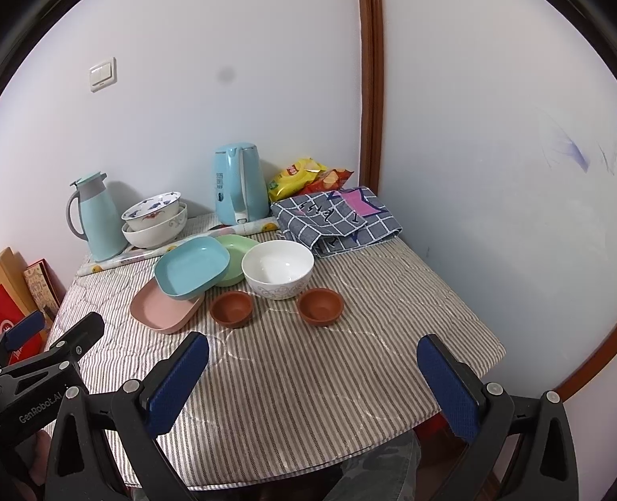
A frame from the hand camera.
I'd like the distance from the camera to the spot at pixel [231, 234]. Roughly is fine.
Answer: 56 centimeters.
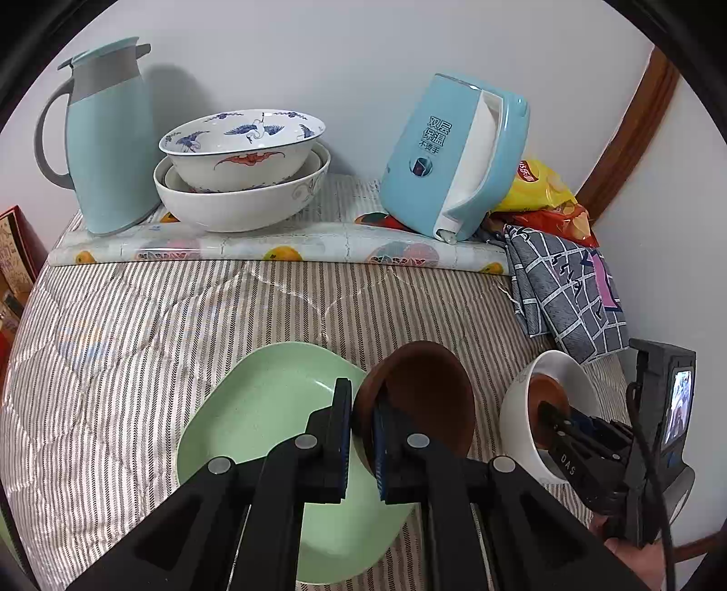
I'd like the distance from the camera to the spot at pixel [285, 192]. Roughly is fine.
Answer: 21 centimeters.
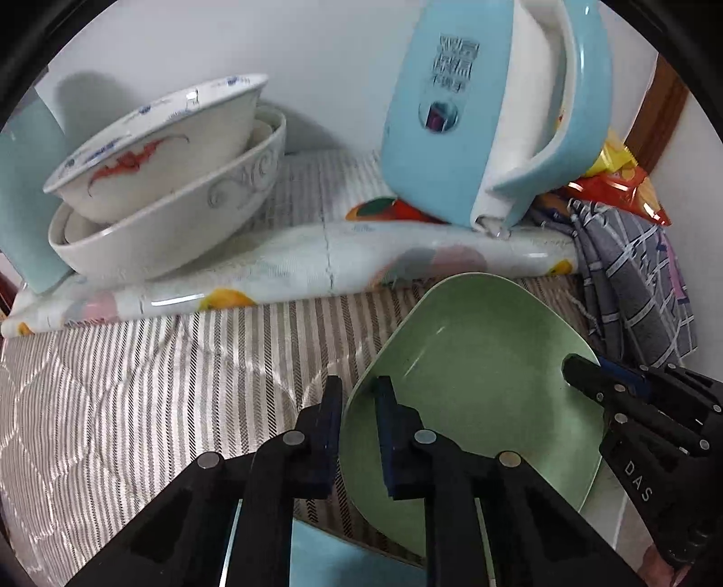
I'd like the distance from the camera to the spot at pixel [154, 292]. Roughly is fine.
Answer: 14 centimeters.
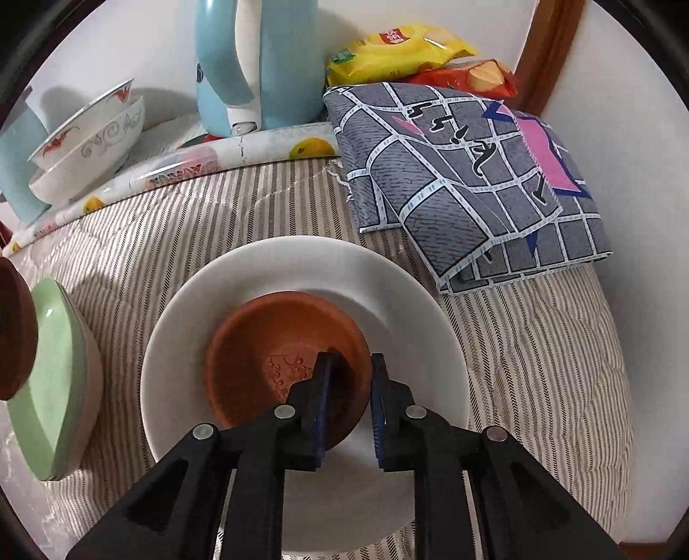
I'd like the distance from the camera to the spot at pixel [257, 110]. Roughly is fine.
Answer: 19 centimeters.
